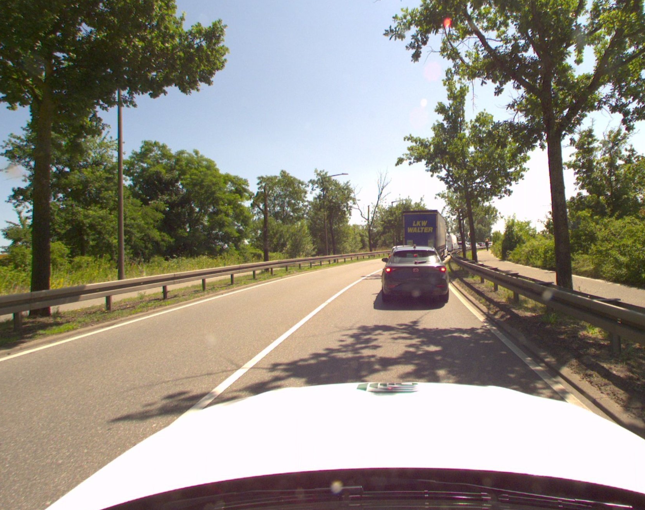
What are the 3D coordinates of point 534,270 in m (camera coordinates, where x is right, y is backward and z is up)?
(9.19, -15.04, -0.69)

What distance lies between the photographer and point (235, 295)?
12.1 metres

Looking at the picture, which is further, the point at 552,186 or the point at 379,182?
the point at 379,182

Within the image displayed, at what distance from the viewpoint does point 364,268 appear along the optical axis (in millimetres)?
24172

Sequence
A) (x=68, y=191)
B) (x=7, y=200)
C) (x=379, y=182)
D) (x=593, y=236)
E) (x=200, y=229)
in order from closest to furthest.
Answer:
(x=593, y=236), (x=7, y=200), (x=68, y=191), (x=200, y=229), (x=379, y=182)

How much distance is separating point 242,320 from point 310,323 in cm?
145

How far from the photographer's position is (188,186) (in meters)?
35.8

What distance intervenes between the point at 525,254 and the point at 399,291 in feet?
44.5

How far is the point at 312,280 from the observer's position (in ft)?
53.8

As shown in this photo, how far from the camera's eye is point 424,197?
75351mm

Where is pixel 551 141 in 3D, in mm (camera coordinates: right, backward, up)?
(4560, -6768, 2226)

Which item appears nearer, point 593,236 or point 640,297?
point 640,297

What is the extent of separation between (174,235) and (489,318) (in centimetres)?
3545

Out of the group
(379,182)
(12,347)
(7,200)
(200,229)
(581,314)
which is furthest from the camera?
(379,182)

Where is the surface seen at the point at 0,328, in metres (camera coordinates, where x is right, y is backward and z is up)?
(-5.76, -7.98, -1.30)

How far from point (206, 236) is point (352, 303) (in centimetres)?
2732

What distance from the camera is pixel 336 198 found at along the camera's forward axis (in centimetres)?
3110

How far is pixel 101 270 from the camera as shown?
19.6 m

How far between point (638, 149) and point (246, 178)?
34437 mm

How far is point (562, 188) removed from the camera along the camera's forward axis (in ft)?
22.0

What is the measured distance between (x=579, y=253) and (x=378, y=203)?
3107 centimetres

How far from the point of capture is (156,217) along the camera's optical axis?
3191cm

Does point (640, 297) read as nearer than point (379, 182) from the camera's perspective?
Yes
